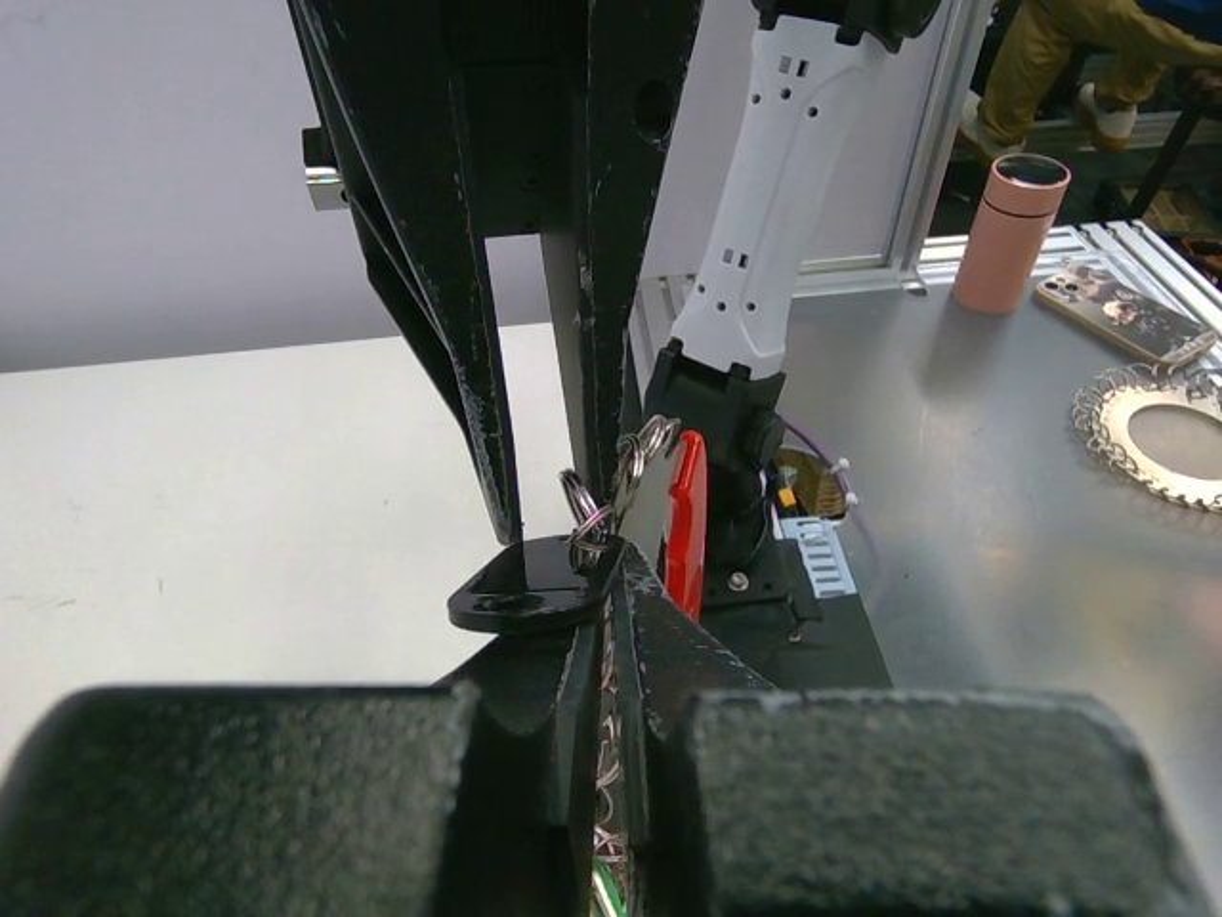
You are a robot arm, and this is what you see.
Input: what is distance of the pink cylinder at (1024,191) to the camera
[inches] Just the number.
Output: 25
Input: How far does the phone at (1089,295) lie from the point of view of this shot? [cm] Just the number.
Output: 72
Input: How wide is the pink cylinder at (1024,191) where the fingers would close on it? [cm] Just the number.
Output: 6
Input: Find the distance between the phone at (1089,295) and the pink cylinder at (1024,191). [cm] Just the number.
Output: 15
